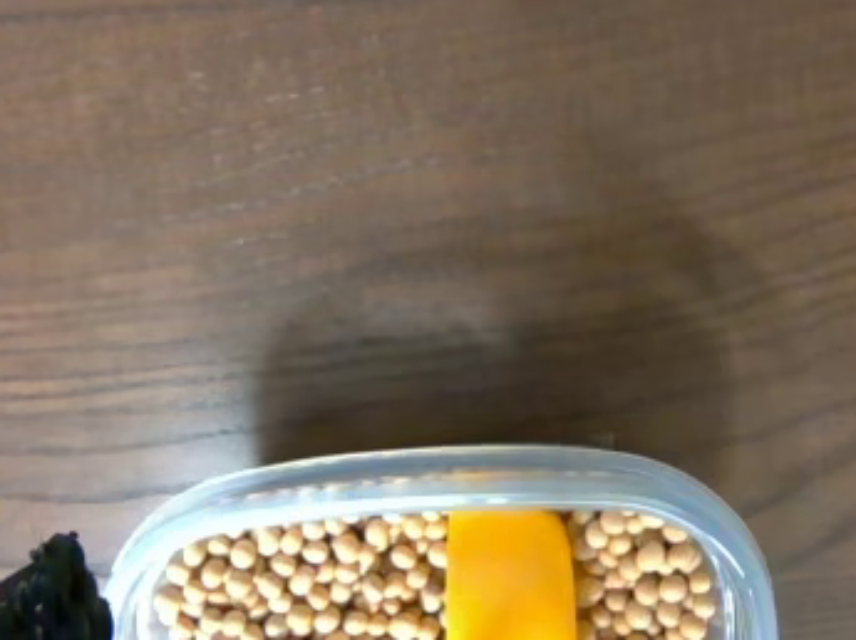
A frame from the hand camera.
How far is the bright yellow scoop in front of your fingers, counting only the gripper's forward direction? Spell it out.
Seven centimetres.
